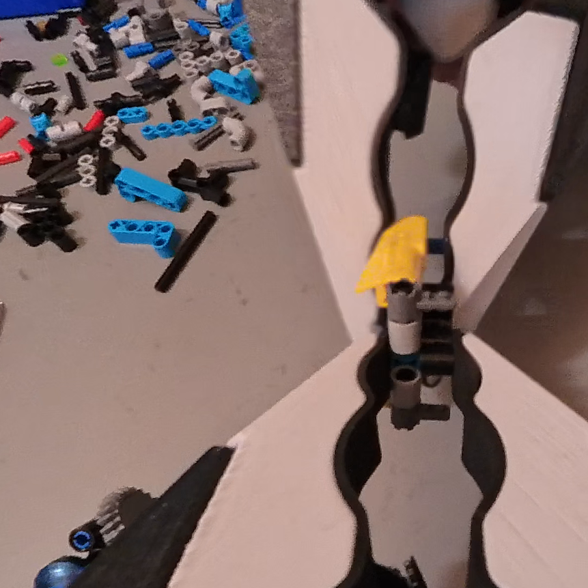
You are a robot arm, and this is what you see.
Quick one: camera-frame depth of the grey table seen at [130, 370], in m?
About 0.248 meters.

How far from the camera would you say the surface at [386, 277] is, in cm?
That's 12.5 centimeters.

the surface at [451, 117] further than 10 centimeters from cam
yes

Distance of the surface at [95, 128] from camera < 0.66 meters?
yes

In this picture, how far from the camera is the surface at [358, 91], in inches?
It's about 5.7 inches away.

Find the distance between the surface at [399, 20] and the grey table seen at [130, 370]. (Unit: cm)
It's about 16.7 centimeters.

